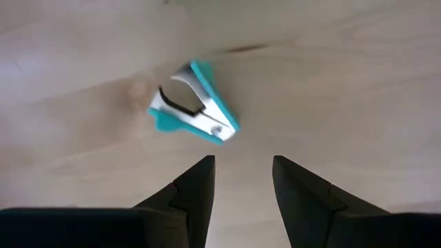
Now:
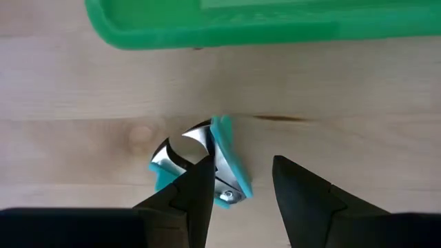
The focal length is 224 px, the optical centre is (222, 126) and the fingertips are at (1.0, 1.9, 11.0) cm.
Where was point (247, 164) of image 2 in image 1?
[231, 100]
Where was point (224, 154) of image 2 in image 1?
[210, 94]
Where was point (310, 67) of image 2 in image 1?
out of view
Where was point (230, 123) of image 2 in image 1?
[208, 64]
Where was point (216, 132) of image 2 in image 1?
[199, 73]
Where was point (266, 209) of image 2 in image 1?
[255, 140]
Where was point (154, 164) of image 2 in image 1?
[152, 110]
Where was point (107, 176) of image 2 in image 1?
[117, 136]
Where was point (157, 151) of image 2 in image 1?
[152, 98]
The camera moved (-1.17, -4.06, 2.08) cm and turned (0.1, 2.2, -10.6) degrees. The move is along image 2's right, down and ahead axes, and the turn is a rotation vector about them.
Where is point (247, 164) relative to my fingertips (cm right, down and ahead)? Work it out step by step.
Same point in image 1: (231, 100)
Lens distortion: small
Corrected for the turn = (231, 100) rotated by (-0.1, -2.2, 10.6) degrees = (227, 102)
Shift in y = 102 - 164 = -62 px
Pixels from centre = 102 - 126 = -24 px
Depth = (focal length · move down - pixels from centre · move ahead) / shift = (224 · (-4.06) - (-24) · 2.08) / (-62) = (-909.44 - (-49.92)) / (-62) = -859.52 / (-62) = 13.9 cm
Right of the camera = (x - centre x) · depth / focal length = (247 - 222) · 13.9 / 224 = 1.6 cm
Down from the camera = (y - centre y) · depth / focal length = (164 - 126) · 13.9 / 224 = 2.4 cm
From the fingertips = (right, down, depth) - fingertips = (1.6, 2.4, 13.9) - (1.0, 1.9, 11.0) = (0.6, 0.5, 2.9) cm
Between the fingers? no
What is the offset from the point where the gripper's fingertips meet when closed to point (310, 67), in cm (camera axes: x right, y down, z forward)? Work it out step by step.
Same point in image 1: out of view, so can't triangulate
Depth ≈ 10.8 cm
Right of the camera = (x - centre x) · depth / focal length = (310 - 222) · 10.8 / 224 = 4.2 cm
Down from the camera = (y - centre y) · depth / focal length = (67 - 126) · 10.8 / 224 = -2.8 cm
From the fingertips = (right, down, depth) - fingertips = (4.2, -2.8, 10.8) - (1.0, 1.9, 11.0) = (3.2, -4.7, -0.2) cm
Between the fingers? no
